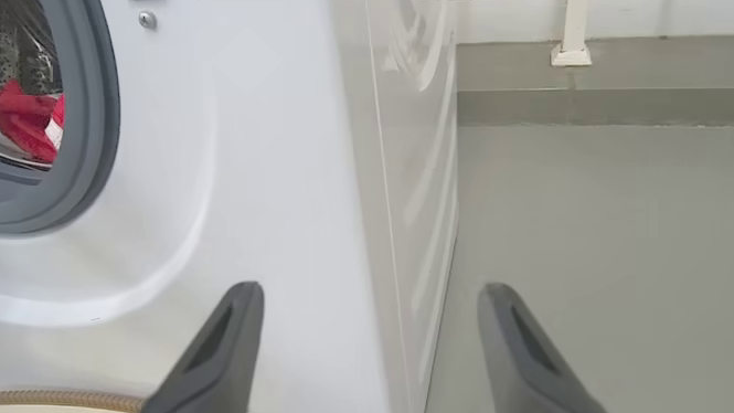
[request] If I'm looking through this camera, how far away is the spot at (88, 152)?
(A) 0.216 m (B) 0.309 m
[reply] (B)
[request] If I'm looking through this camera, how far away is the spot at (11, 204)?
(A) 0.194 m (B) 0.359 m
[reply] (B)
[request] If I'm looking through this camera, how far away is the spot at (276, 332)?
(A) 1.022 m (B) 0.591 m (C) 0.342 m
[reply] (C)
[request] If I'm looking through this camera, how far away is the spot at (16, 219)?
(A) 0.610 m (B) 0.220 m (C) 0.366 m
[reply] (C)
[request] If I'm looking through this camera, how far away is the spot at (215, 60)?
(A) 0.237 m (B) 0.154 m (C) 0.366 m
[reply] (A)
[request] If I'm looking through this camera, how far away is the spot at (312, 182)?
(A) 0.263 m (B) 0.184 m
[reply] (A)
